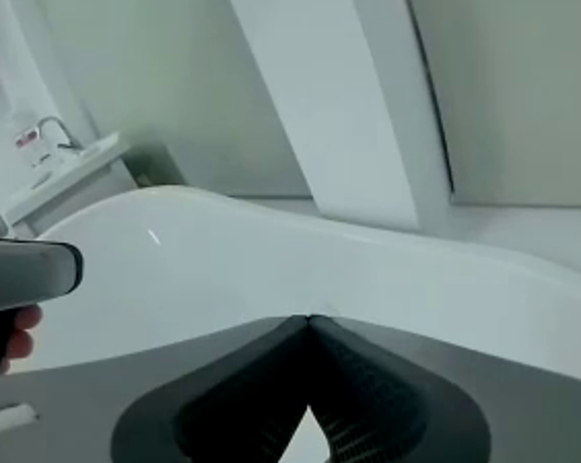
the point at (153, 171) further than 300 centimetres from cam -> No.
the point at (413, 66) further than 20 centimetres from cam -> Yes.
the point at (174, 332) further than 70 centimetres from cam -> Yes.
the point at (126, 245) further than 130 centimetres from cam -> No.
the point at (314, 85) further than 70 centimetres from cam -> No.
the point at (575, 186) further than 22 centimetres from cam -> Yes.
